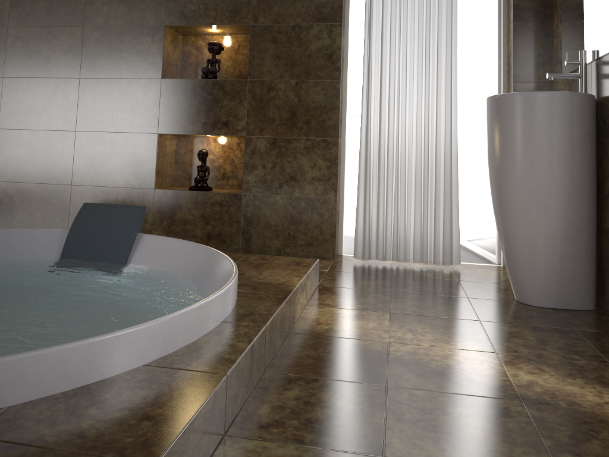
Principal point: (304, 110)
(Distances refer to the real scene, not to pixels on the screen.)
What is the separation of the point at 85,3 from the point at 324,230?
2.21 metres

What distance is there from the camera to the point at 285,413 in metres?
1.19

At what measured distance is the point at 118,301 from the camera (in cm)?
174

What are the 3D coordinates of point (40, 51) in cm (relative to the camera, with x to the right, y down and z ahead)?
(-182, -40, 354)

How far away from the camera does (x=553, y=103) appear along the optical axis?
2.11 metres

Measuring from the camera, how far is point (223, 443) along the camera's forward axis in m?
1.06

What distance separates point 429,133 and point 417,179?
28 cm

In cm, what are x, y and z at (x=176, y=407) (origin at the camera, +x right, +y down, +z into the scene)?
(-24, 55, 95)

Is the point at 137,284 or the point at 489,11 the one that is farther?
the point at 489,11

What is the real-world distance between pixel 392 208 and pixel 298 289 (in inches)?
48.4

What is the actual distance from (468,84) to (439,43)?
2.95 feet

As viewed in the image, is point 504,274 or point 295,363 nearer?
point 295,363

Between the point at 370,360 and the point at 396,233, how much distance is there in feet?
4.78

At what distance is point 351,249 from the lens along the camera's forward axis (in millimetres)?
3544

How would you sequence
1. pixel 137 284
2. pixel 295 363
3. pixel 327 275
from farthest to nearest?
pixel 327 275, pixel 137 284, pixel 295 363

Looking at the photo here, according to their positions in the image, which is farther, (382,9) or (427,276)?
(382,9)

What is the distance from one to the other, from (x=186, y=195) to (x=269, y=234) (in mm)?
586

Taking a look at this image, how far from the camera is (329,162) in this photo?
3113mm

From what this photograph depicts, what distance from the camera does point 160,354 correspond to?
46.5 inches

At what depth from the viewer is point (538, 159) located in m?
2.11

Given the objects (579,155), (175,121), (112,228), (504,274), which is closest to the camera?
(579,155)

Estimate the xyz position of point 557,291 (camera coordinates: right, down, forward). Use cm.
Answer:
(105, 75, 213)

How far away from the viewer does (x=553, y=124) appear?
6.90 ft
